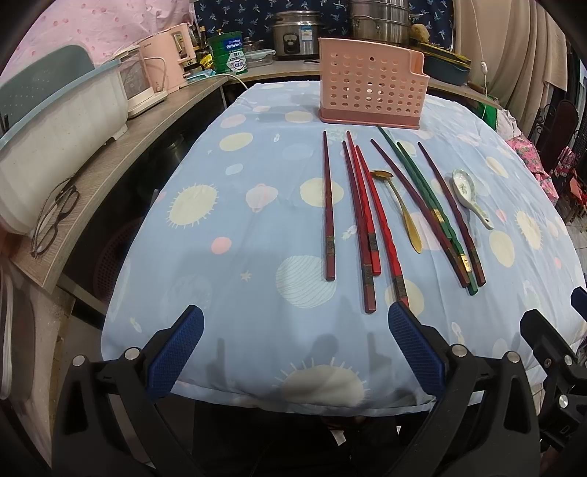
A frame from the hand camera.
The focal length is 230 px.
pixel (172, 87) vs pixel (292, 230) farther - Pixel (172, 87).
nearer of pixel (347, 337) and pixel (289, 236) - Pixel (347, 337).
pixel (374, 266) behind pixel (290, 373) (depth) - 3.9 centimeters.
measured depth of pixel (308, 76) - 60.6 centimeters.
